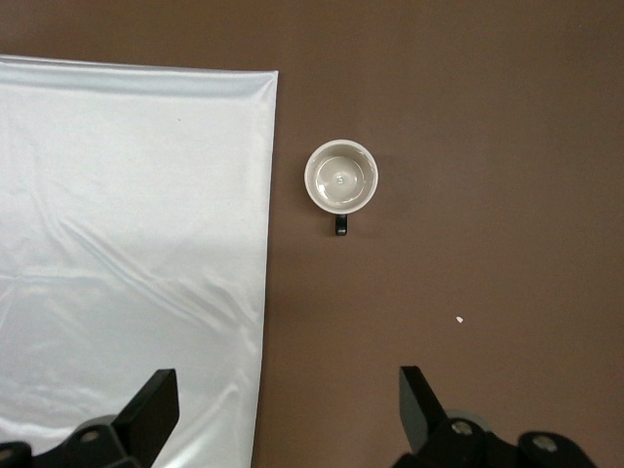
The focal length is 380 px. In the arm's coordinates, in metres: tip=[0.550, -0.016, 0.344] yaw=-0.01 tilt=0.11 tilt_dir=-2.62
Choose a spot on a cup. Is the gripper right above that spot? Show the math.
Cup: pixel (354, 175)
Where the gripper would land: (330, 226)
Error right in the picture ≈ 0.037 m
Error up in the picture ≈ 0.077 m
Picture right, in the arm's axes = (cos(yaw), sin(yaw)) = (cos(-0.01), sin(-0.01)) = (1.000, -0.010)
Picture up, in the arm's axes = (-sin(yaw), cos(yaw)) = (0.010, 1.000)
Move = error right × picture right + error up × picture up = 0.037 × (1.000, -0.010) + 0.077 × (0.010, 1.000) = (0.038, 0.077) m
Goal = tip + move = (0.550, -0.016) + (0.038, 0.077) = (0.588, 0.061) m
Length of the move = √(0.038² + 0.077²) = 0.086 m
Lined up (within 0.02 m)? 0.086 ≥ 0.02, so no
